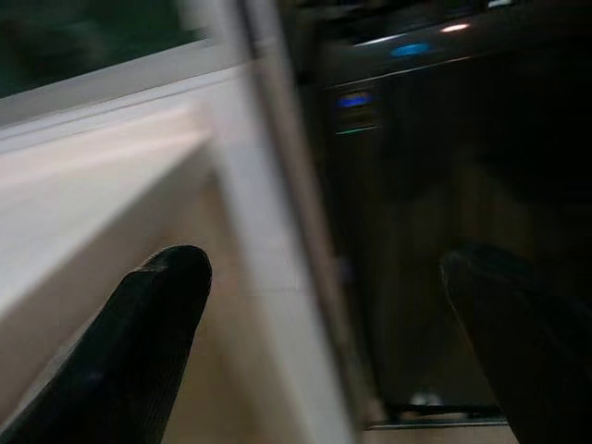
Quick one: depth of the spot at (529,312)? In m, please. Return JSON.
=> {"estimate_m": 0.067}
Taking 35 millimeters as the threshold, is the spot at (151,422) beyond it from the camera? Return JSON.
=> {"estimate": true}
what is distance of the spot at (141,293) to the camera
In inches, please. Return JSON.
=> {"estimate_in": 2.8}
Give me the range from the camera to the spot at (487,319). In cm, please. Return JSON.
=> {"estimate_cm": 8.1}
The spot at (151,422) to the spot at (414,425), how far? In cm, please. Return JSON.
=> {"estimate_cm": 91.5}
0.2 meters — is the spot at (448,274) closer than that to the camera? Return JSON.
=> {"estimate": true}
